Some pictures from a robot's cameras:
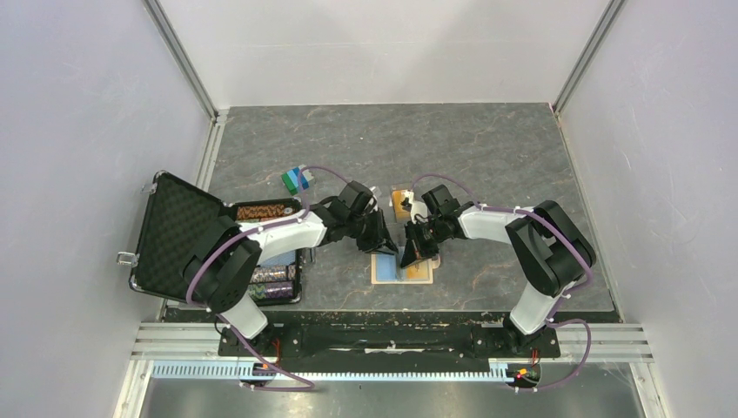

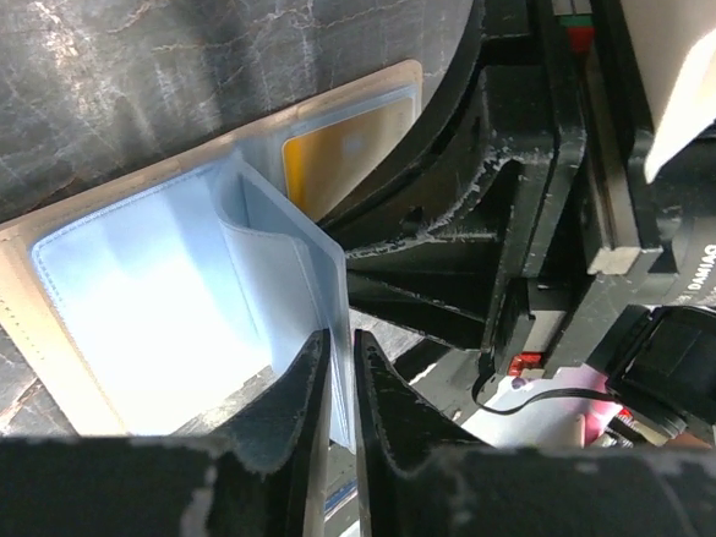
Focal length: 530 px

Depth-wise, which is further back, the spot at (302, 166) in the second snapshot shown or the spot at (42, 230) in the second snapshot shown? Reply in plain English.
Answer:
Between the spot at (42, 230) in the second snapshot shown and the spot at (302, 166) in the second snapshot shown, the one that lies farther from the camera is the spot at (302, 166) in the second snapshot shown.
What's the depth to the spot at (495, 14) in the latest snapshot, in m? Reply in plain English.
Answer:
In camera coordinates, the spot at (495, 14) in the latest snapshot has a depth of 0.112 m.
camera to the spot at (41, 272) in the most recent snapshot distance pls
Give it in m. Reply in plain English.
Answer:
The spot at (41, 272) in the most recent snapshot lies at roughly 0.140 m from the camera.
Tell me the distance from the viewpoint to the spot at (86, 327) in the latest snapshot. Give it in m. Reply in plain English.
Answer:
The camera is separated from the spot at (86, 327) in the latest snapshot by 0.158 m.
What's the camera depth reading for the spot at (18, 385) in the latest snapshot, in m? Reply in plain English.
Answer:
Along the camera's viewing axis, the spot at (18, 385) in the latest snapshot is 0.153 m out.
